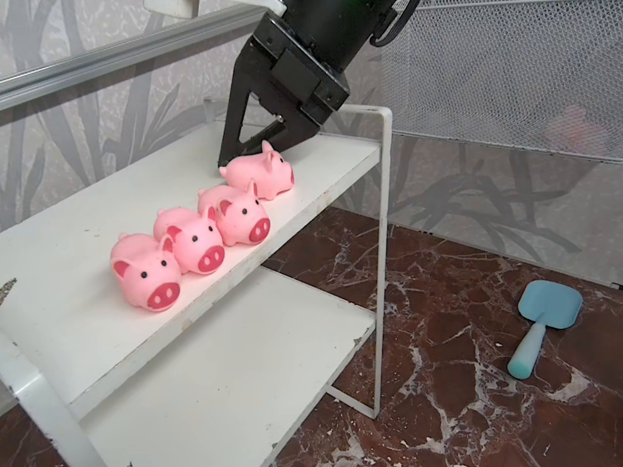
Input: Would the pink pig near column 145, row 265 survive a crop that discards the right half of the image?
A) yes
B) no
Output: A
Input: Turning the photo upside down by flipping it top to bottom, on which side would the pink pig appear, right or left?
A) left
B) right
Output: A
